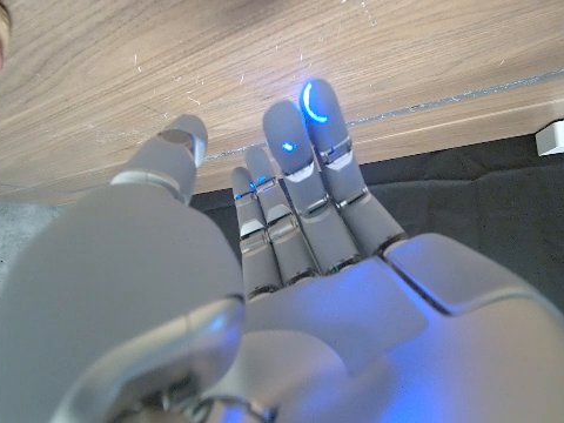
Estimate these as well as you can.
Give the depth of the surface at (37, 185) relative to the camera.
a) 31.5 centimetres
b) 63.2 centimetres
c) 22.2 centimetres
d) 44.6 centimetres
b
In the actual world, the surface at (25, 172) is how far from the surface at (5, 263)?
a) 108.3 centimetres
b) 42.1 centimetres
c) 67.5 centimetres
b
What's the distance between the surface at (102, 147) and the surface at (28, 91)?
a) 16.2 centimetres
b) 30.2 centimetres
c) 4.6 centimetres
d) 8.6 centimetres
a
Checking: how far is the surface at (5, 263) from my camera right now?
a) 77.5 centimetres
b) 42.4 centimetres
a
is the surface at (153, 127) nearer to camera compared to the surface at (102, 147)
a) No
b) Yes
b
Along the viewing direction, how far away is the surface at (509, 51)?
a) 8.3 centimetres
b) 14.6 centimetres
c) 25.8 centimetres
c
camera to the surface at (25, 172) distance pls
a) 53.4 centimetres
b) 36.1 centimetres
a
